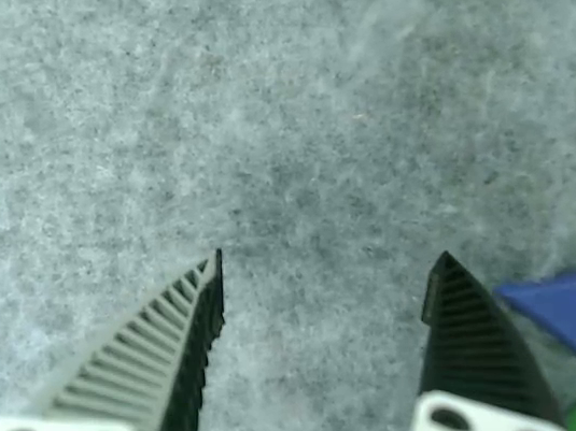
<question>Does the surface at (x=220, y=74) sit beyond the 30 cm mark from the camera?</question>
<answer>no</answer>
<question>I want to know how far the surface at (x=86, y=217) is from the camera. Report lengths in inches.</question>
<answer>Estimated at 5.4 in.</answer>
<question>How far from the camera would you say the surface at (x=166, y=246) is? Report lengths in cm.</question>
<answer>Looks like 13.9 cm.</answer>
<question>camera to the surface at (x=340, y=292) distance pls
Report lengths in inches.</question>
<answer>It's about 5.6 in away.</answer>
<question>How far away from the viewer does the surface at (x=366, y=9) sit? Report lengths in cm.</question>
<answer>The depth is 13.0 cm.</answer>
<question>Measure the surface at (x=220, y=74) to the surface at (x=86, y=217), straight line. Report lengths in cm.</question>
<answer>It's about 5.5 cm.</answer>
